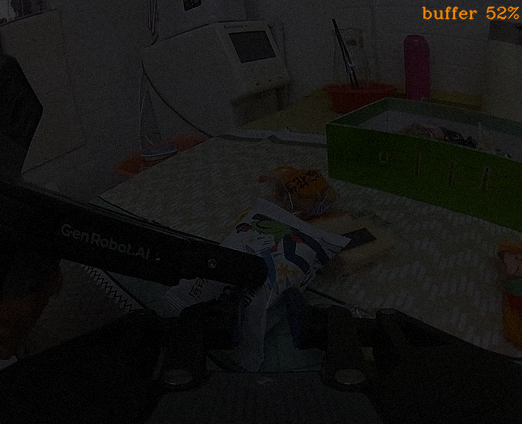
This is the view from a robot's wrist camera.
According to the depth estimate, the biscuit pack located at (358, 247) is 213 mm from the camera.
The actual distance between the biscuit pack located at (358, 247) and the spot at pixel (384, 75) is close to 659 mm.
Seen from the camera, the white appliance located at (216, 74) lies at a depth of 723 mm.
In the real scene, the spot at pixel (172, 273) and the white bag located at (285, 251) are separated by 73 mm, point to point.
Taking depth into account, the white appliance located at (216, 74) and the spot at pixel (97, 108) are 482 mm apart.
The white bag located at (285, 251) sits 157 mm from the camera.
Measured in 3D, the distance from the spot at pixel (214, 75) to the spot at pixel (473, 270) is 747 mm.
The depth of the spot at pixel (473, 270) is 181 mm.
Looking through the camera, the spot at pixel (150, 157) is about 777 mm away.
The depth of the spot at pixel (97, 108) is 874 mm.
